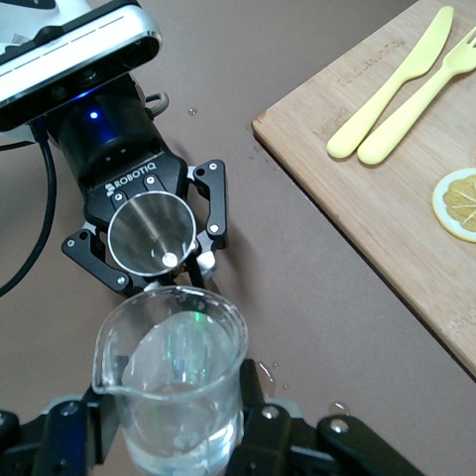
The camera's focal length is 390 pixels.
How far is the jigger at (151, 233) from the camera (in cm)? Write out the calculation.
Real size ≈ 4.6 cm
Edges: (108, 236), (196, 231)
Apparent size = √((196 - 108)² + (236 - 231)²) = 88 px
Distance from the camera = focal length × real size / apparent size = 390 × 4.6 / 88 = 20.4 cm
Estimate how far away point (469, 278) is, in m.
0.26
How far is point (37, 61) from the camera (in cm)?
18.9
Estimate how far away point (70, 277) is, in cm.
38.2
